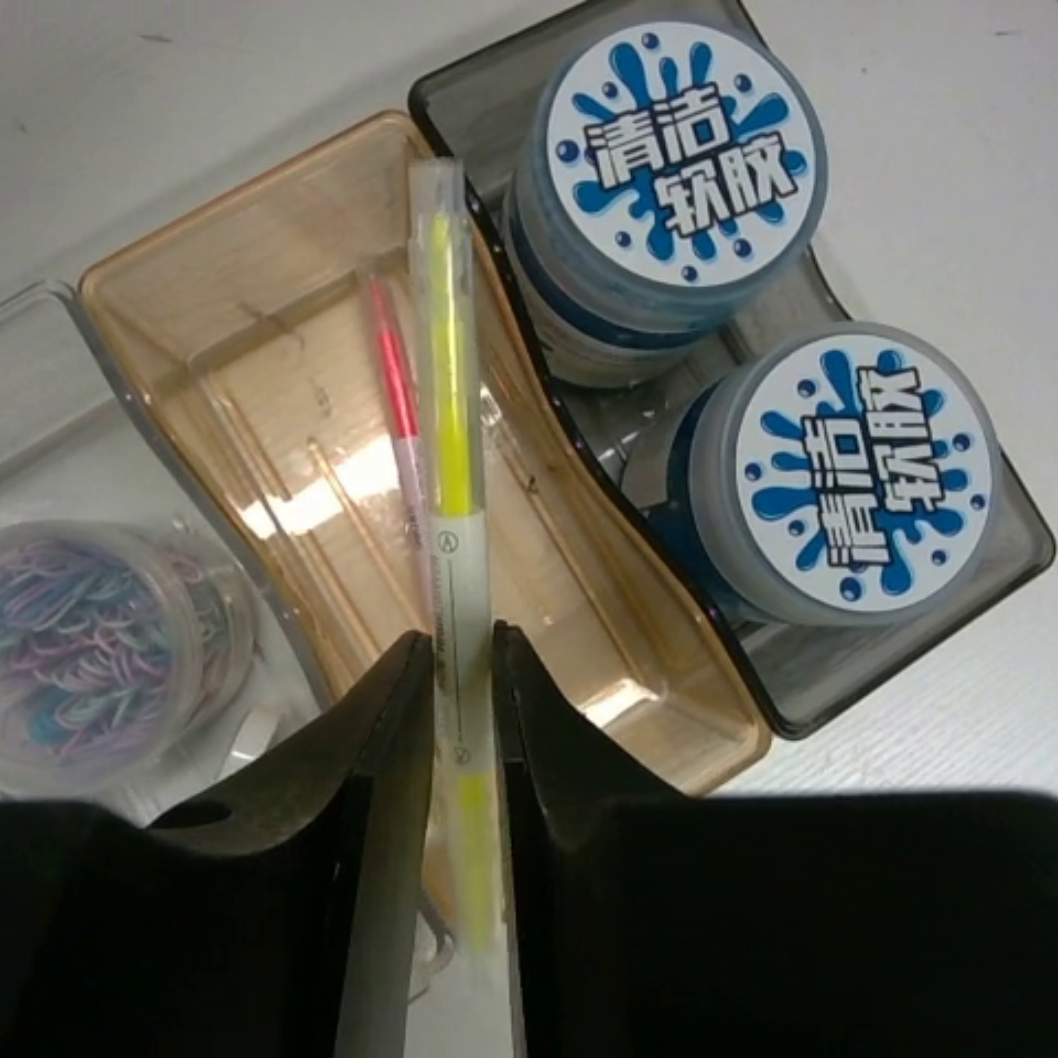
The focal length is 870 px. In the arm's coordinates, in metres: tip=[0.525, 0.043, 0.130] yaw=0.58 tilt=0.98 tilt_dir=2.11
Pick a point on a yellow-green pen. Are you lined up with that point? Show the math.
Yellow-green pen: at (441, 252)
Spot straight below the gripper: (463, 647)
Offset right in the image ~ -0.003 m
Offset up in the image ~ 0.059 m
Image right, in the arm's axes = (cos(yaw), sin(yaw)) = (cos(0.58), sin(0.58)) = (0.836, 0.548)
Image up, in the arm's axes = (-sin(yaw), cos(yaw)) = (-0.548, 0.836)
Move = offset right * image right + offset up * image up = -0.003 * (0.836, 0.548) + 0.059 * (-0.548, 0.836) = (-0.035, 0.048) m
New position = tip + move = (0.525, 0.043) + (-0.035, 0.048) = (0.490, 0.091) m
Distance to move = sqrt((-0.035)**2 + 0.048**2) = 0.059 m
Lined up (within 0.02 m)? 0.059 >= 0.02, so no
